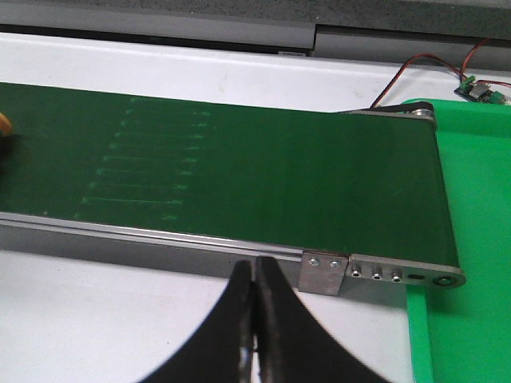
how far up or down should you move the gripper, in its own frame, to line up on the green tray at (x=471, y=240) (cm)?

Down by 10.5 centimeters.

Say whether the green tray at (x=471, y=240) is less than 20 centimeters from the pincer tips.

Nope.

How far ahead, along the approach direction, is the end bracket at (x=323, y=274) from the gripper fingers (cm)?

16.1 centimeters.

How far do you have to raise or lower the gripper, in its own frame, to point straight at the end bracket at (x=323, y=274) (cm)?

Down by 10.1 centimeters.

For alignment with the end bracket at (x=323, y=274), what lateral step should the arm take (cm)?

Right by 5.0 centimeters.

